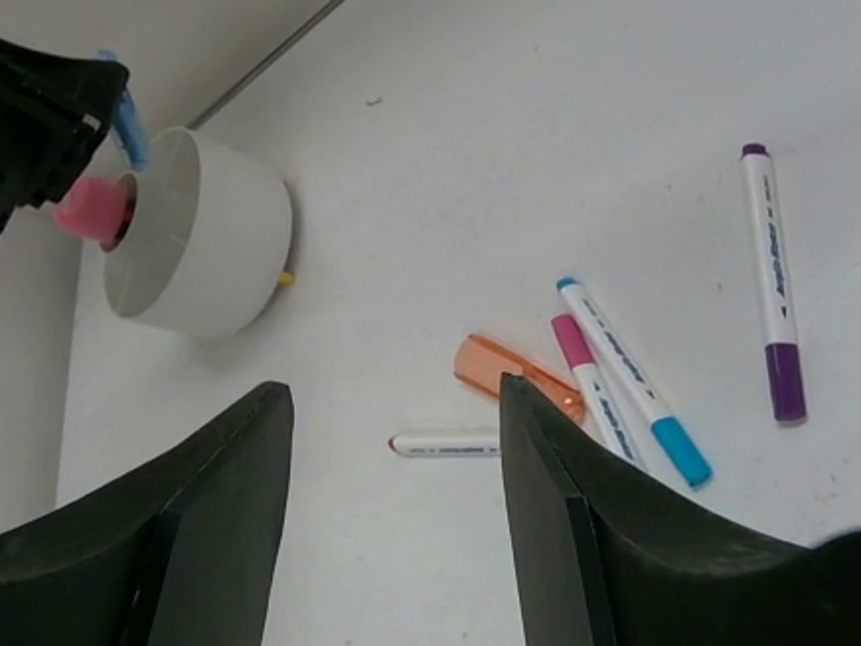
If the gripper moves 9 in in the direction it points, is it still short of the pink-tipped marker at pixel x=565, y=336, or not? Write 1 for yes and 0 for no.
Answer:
0
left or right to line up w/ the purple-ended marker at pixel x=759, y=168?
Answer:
right
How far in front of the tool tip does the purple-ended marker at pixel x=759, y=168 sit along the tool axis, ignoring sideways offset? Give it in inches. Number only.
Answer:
7.2
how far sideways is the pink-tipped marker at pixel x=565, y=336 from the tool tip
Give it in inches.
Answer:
right: 3.1
